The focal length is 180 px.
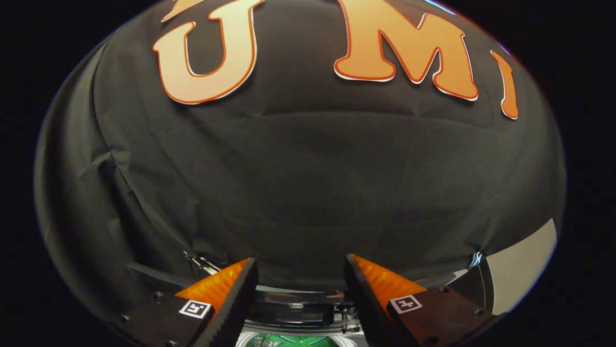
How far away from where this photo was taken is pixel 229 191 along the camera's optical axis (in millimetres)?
465

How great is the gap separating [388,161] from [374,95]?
16.2 centimetres

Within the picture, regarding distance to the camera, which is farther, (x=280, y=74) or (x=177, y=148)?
(x=177, y=148)

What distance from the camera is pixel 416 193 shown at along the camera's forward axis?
40.0 cm

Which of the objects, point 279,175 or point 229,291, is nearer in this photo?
point 229,291

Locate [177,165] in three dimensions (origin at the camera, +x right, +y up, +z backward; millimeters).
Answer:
(-390, 34, -442)

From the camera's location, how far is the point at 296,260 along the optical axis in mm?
586

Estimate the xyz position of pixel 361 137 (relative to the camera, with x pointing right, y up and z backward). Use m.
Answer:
(0.107, 0.084, -0.350)

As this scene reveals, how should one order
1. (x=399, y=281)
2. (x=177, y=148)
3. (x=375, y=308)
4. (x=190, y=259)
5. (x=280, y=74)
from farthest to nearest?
(x=190, y=259)
(x=177, y=148)
(x=280, y=74)
(x=399, y=281)
(x=375, y=308)

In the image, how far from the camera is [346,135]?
0.352m

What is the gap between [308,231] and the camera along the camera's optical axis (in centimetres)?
50.5

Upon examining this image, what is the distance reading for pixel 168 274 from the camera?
0.524 metres

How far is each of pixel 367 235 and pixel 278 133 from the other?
1.331ft

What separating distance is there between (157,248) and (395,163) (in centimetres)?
90.3

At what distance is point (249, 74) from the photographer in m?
0.303

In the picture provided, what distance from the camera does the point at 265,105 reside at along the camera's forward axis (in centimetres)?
33.6

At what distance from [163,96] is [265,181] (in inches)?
16.03
